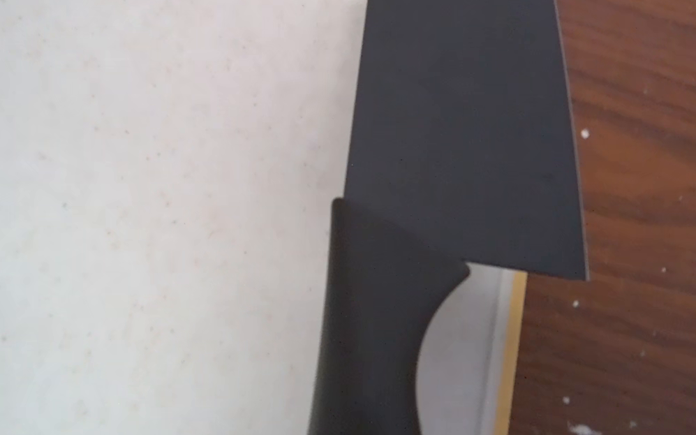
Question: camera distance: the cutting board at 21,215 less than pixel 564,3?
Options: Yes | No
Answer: Yes

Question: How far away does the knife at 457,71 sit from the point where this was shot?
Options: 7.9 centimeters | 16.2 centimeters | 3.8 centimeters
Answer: 16.2 centimeters

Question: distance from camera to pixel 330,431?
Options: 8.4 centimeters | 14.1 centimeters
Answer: 8.4 centimeters

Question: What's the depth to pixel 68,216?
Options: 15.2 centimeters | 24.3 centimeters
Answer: 15.2 centimeters

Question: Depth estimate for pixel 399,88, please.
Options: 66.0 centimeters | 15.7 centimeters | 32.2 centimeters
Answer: 15.7 centimeters

